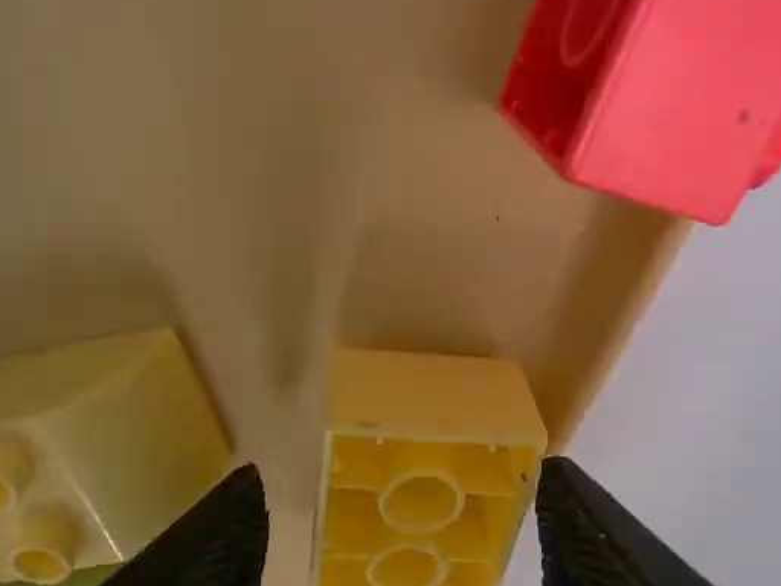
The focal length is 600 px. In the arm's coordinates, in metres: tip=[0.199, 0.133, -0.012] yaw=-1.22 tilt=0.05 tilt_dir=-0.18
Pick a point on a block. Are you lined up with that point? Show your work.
Block: at (51, 461)
Where the gripper would land: (405, 493)
Offset right in the picture ≈ -0.052 m
Offset up in the picture ≈ 0.010 m
Picture right, in the arm's axes = (cos(yaw), sin(yaw)) = (cos(-1.22), sin(-1.22)) = (0.344, -0.939)
Picture up, in the arm's axes = (-sin(yaw), cos(yaw)) = (0.939, 0.344)
Move = offset right × picture right + offset up × picture up = -0.052 × (0.344, -0.939) + 0.010 × (0.939, 0.344) = (-0.008, 0.052) m
Target = tip + move = (0.199, 0.133) + (-0.008, 0.052) = (0.191, 0.185) m
Distance to move = √((-0.008)² + 0.052²) = 0.053 m
Lined up (within 0.02 m)? 0.053 ≥ 0.02, so no
